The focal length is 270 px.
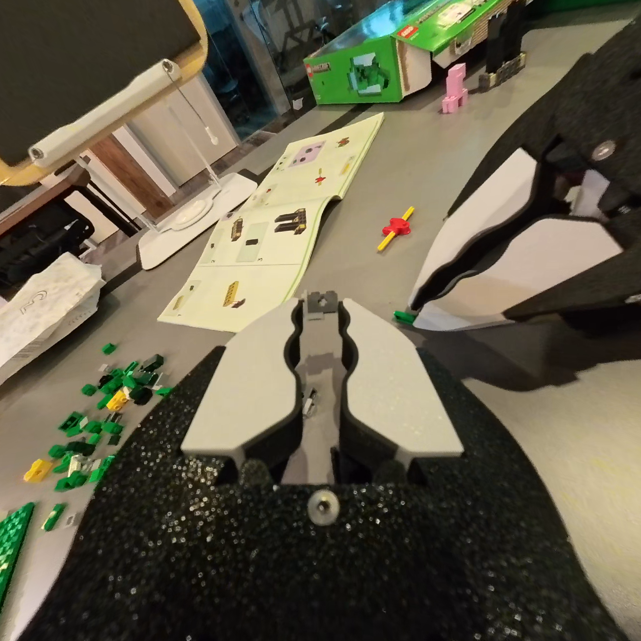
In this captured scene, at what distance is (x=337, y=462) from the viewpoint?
0.494 ft

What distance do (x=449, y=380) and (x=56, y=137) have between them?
492mm

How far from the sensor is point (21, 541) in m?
0.203

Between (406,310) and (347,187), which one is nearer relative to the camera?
(406,310)

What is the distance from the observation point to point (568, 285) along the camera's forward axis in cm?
9.8

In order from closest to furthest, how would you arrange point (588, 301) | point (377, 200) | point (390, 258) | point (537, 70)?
point (588, 301) < point (390, 258) < point (377, 200) < point (537, 70)

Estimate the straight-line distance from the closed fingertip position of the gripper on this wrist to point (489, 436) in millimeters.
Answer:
96

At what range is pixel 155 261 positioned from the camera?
0.417 meters

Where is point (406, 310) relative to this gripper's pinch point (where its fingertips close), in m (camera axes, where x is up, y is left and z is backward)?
(-0.002, -0.061, -0.046)

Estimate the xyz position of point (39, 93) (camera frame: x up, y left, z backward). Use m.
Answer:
(0.265, 0.328, -0.315)

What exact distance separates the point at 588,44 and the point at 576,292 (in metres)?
0.417

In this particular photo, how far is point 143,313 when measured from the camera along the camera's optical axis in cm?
34.2

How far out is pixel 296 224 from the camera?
0.957ft

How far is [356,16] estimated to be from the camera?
268.8 centimetres

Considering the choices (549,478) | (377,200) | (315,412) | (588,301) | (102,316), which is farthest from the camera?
(102,316)

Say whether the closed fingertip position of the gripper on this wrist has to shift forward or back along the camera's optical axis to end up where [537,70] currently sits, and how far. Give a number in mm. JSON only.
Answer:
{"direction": "forward", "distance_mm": 166}

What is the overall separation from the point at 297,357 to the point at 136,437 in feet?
0.190

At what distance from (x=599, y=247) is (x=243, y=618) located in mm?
136

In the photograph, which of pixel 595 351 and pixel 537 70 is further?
pixel 537 70

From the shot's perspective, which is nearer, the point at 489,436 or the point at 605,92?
the point at 489,436

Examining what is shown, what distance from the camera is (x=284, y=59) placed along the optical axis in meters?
2.874

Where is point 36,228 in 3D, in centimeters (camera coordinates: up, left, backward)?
(44.2, 136.6, -129.2)

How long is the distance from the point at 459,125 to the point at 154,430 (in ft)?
1.317

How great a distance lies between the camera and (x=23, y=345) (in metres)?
0.335

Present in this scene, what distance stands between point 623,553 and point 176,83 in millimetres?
562

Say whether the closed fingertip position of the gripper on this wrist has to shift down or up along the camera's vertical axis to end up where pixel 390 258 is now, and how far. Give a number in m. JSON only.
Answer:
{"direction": "up", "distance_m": 0.044}

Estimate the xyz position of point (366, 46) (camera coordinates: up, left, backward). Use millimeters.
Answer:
(398, -67, -390)
